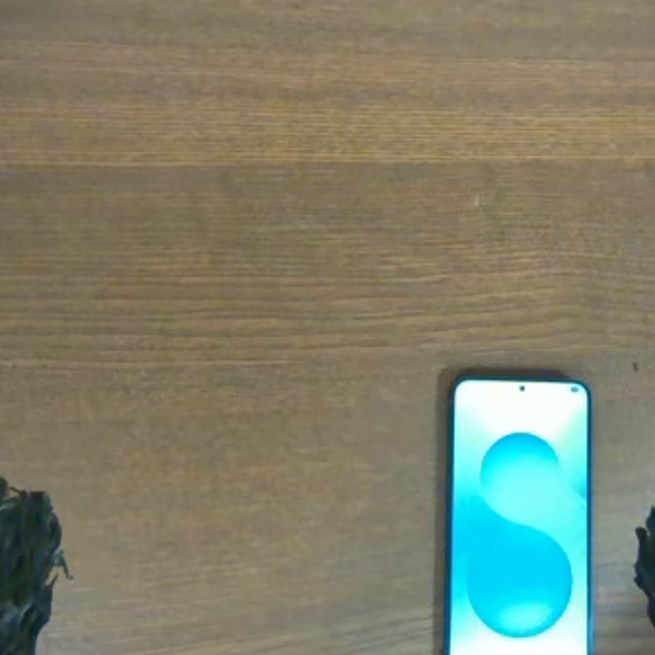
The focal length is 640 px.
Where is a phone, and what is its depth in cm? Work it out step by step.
Pixel: (519, 418)
Edges: (447, 520), (589, 520)
Size in the image = 589 - 447 = 142 px
Real size ≈ 7.5 cm
Distance = focal length * real size / size in the image = 640 * 7.5 / 142 = 33.8 cm
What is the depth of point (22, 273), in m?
0.317
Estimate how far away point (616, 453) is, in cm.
34.4
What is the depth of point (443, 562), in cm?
32.7
